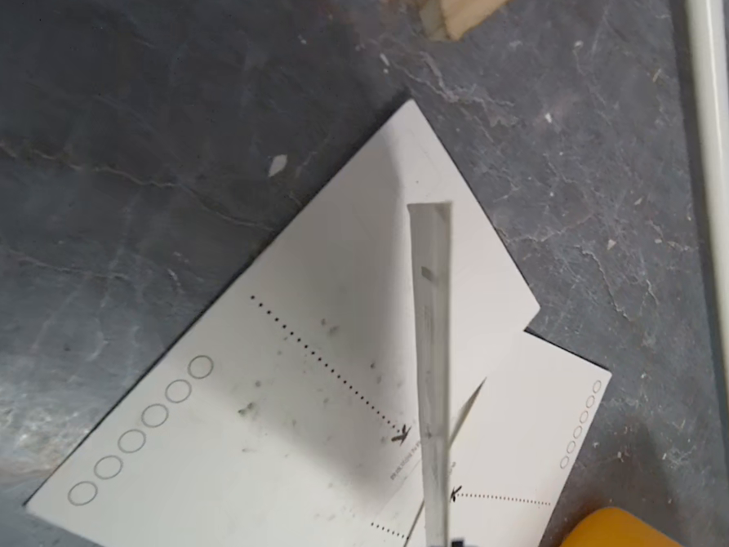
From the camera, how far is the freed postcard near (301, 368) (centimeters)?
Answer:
The freed postcard near (301, 368) sits about 17 centimeters away.
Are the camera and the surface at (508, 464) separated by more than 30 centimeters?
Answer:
No.
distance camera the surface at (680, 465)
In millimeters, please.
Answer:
Somewhere near 362 millimeters.
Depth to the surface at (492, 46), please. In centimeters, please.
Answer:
Close to 18 centimeters.
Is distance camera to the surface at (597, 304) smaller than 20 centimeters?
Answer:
No.
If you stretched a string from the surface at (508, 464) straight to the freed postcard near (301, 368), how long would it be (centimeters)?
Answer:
It's about 13 centimeters.
